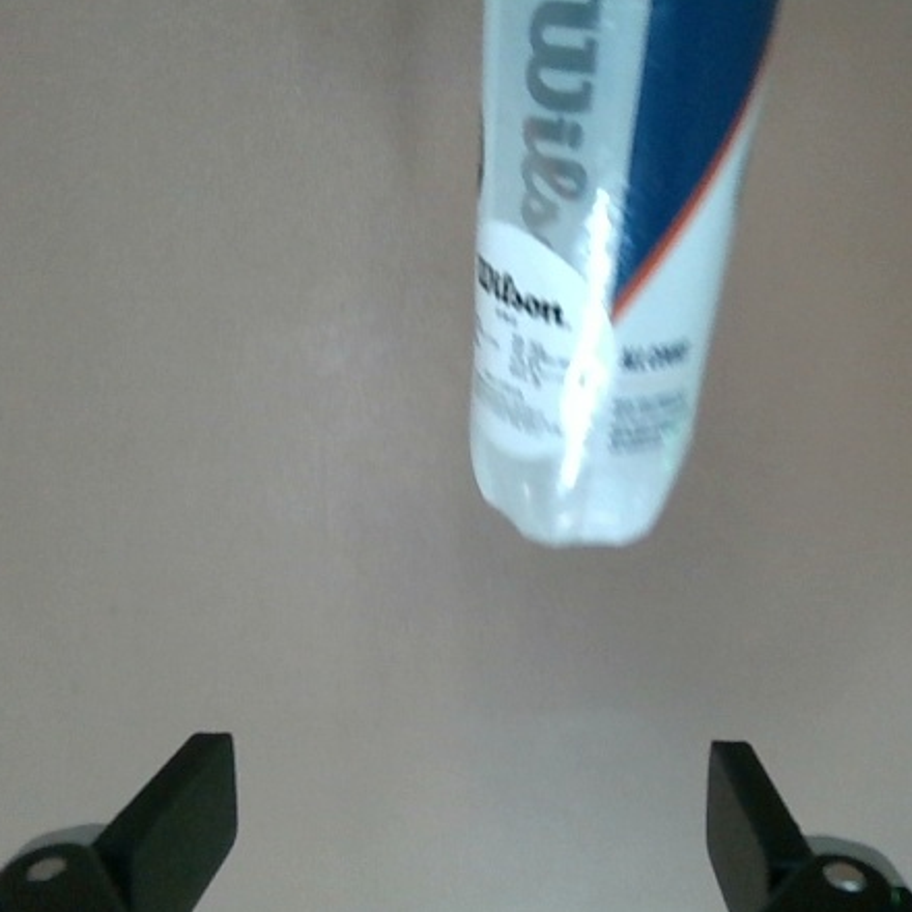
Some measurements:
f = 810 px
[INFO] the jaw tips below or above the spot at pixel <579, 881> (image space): above
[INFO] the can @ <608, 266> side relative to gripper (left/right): right
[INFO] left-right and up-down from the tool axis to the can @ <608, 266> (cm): 3 right and 11 up
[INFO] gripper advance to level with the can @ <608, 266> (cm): 5
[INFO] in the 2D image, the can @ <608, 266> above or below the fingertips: above
